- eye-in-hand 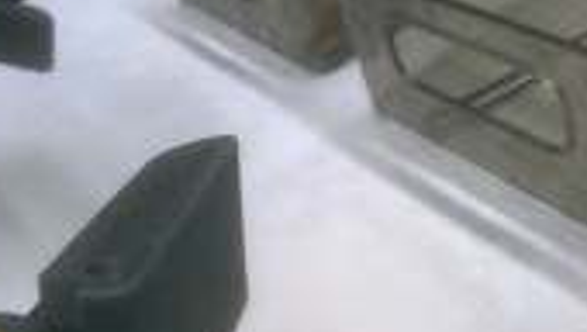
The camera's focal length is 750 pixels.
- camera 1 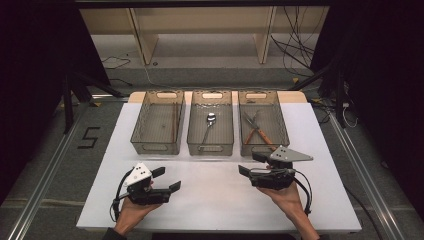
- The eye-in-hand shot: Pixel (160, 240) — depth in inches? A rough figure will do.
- Approximately 3 inches.
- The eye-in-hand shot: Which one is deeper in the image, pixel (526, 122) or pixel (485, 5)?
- Farther: pixel (485, 5)
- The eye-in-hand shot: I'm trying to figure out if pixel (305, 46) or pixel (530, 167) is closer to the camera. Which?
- Pixel (530, 167) is in front.
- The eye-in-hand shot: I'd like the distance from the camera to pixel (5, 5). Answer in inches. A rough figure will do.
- Depth: 12 inches.
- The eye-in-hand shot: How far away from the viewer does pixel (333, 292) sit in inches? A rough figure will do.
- About 10 inches from the camera.
